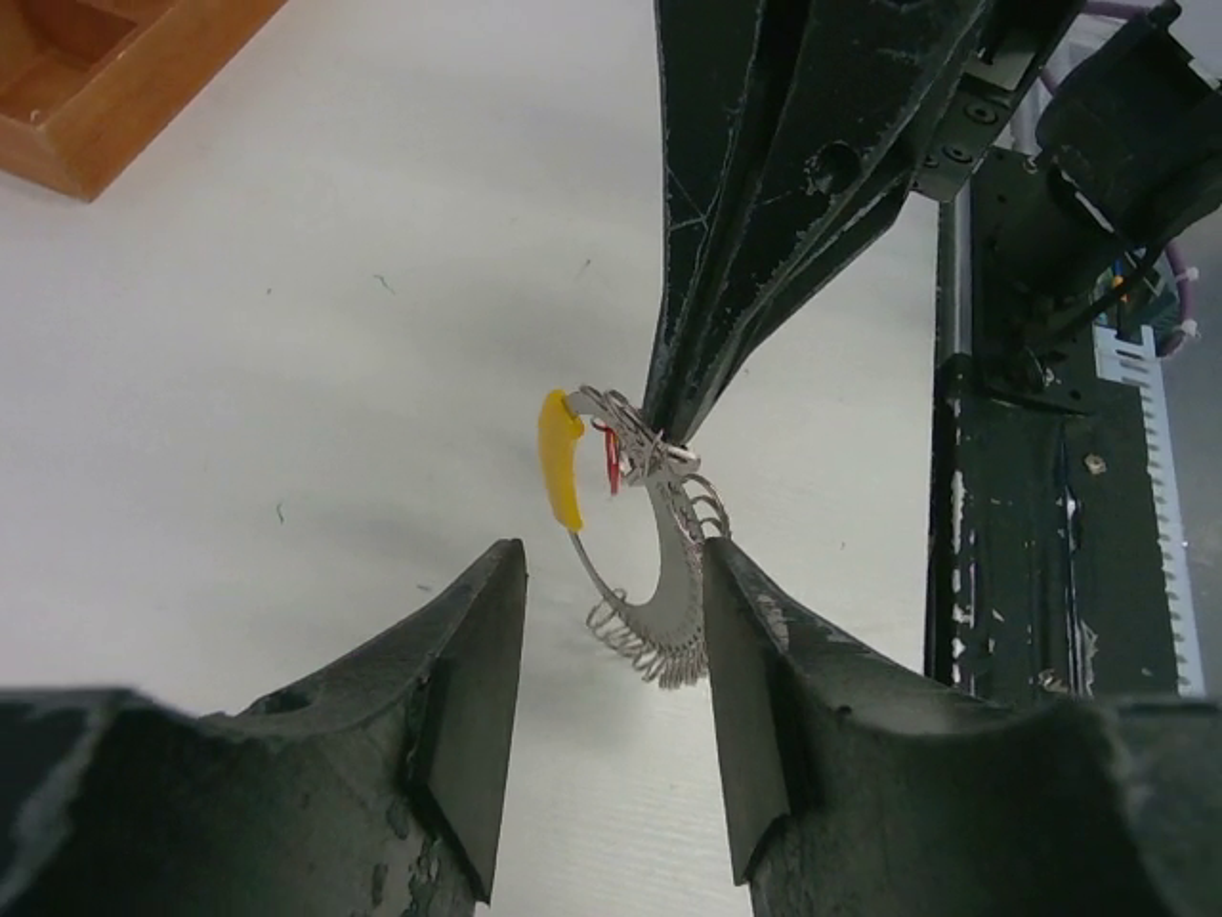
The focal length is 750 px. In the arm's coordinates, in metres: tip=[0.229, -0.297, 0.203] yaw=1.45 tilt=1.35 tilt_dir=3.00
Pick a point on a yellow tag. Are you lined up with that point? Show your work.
Yellow tag: pixel (562, 428)
Where the gripper would land, going straight down: (577, 703)
Gap right in the picture ≈ -0.011 m
Gap up in the picture ≈ 0.055 m
Picture right, in the arm's axes = (cos(yaw), sin(yaw)) = (cos(1.45), sin(1.45)) = (0.121, 0.993)
Picture up, in the arm's axes = (-sin(yaw), cos(yaw)) = (-0.993, 0.121)
Move = gap right × picture right + gap up × picture up = -0.011 × (0.121, 0.993) + 0.055 × (-0.993, 0.121) = (-0.056, -0.004) m
Goal = tip + move = (0.229, -0.297) + (-0.056, -0.004) = (0.173, -0.301) m
Length of the move = √((-0.056)² + (-0.004)²) = 0.056 m
Lined up (within 0.02 m)? 0.056 ≥ 0.02, so no
